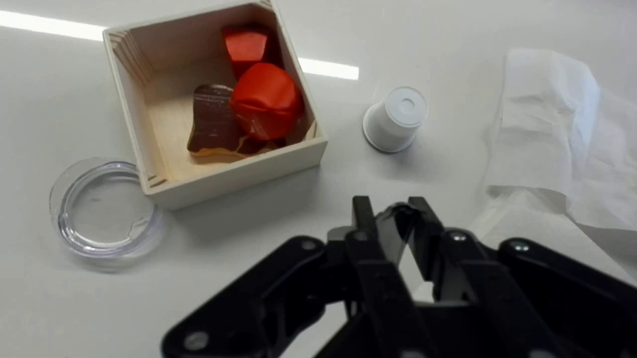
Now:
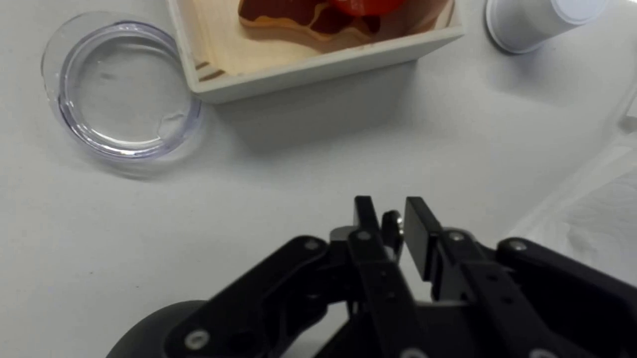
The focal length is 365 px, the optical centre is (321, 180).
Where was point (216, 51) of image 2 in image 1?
[172, 173]
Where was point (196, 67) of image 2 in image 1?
[148, 179]
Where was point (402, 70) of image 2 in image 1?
[310, 173]
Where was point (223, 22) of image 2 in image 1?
[179, 155]
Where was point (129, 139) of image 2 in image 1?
[107, 241]
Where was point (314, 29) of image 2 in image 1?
[240, 152]
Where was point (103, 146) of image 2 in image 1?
[87, 247]
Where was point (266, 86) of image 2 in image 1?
[203, 190]
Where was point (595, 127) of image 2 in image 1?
[469, 197]
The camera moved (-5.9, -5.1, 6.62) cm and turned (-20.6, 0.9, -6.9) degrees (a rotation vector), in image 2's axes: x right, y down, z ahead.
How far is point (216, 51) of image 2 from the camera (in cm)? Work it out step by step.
Same point in image 1: (172, 173)
Lens distortion: small
Corrected for the turn = (172, 173) rotated by (20.6, -0.9, 6.9) degrees = (163, 14)
Shift in x = 163 - 216 = -53 px
Pixels from centre = 163 - 321 = -158 px
Depth = (focal length × move right - pixels from centre × move ahead) / shift = (365 × (-5.9) - (-158) × 6.62) / (-53) = (-2153.5 - (-1045.96)) / (-53) = -1107.54 / (-53) = 20.9 cm
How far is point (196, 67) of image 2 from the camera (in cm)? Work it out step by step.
Same point in image 1: (148, 179)
Lens distortion: small
Corrected for the turn = (148, 179) rotated by (20.6, -0.9, 6.9) degrees = (136, 17)
Shift in x = 136 - 196 = -60 px
Pixels from centre = 136 - 321 = -185 px
Depth = (focal length × move right - pixels from centre × move ahead) / shift = (365 × (-5.9) - (-185) × 6.62) / (-60) = (-2153.5 - (-1224.7)) / (-60) = -928.8 / (-60) = 15.5 cm
